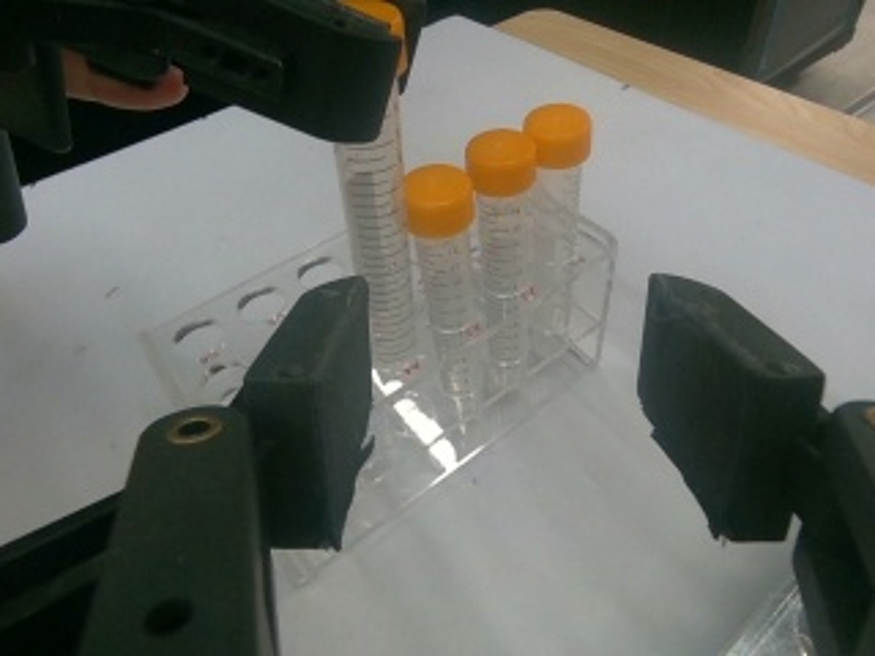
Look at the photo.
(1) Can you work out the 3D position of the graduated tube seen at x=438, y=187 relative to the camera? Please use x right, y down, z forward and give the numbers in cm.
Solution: (-0.7, -3.8, 16.1)
